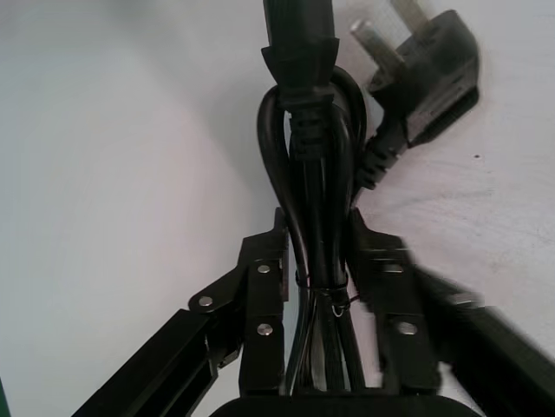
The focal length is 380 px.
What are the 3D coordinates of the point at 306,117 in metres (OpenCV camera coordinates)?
(0.010, -0.030, 0.126)

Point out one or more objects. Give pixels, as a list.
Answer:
- thick black rubber power cable [312, 130]

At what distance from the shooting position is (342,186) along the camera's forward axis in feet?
0.44

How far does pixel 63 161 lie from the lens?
220mm

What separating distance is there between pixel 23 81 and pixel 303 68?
0.577 feet

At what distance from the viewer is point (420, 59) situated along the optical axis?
0.385ft

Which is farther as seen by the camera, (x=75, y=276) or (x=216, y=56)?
(x=75, y=276)

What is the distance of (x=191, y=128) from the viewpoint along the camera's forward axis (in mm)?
183

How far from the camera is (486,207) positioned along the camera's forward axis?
0.14 m

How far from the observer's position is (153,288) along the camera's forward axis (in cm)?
22.5

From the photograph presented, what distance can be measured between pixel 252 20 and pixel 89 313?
0.21 m

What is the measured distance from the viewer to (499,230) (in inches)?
5.70

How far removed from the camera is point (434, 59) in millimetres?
115

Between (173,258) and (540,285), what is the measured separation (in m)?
0.18

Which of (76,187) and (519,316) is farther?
(76,187)

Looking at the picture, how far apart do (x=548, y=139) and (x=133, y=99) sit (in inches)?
7.11

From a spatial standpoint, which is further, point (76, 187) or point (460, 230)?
point (76, 187)

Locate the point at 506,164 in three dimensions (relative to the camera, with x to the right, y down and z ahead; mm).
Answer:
(87, -17, 137)
